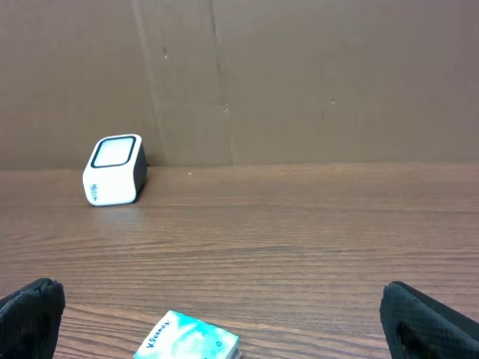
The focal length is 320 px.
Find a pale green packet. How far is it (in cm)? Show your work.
Location: (185, 338)
Edge pixels: (149, 335), (236, 335)
Apparent size = 236 - 149 = 87 px
Physical size ≈ 7.5 cm
Distance = focal length × physical size / apparent size = 320 × 7.5 / 87 = 27.6 cm
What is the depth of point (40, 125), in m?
0.744
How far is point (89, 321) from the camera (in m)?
0.332
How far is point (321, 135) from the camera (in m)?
0.588
